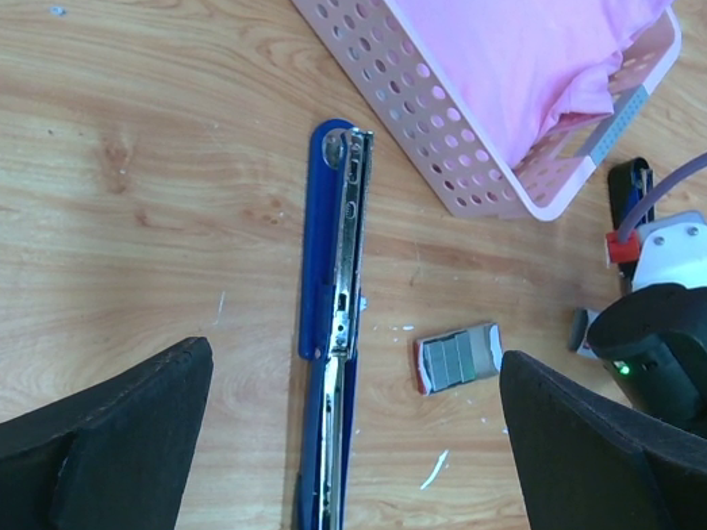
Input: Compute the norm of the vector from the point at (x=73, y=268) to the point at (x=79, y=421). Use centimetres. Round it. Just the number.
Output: 22
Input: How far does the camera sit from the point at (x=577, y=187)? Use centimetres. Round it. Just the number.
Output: 33
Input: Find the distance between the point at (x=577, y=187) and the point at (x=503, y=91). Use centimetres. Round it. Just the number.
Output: 8
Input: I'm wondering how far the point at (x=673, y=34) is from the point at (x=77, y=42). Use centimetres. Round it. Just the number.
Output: 39
